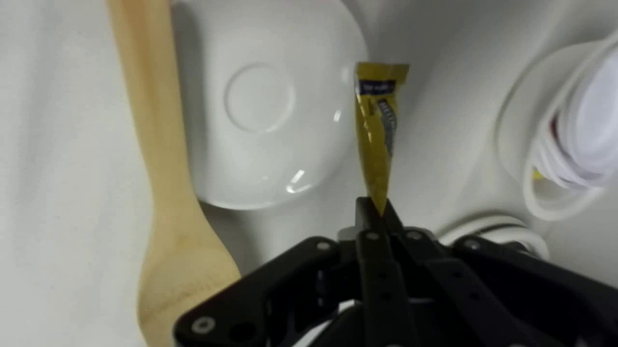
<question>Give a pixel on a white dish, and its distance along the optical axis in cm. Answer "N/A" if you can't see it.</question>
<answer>x=260, y=164, 21cm</answer>
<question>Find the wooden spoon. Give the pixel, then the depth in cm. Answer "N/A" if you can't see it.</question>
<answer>x=167, y=193, 19cm</answer>
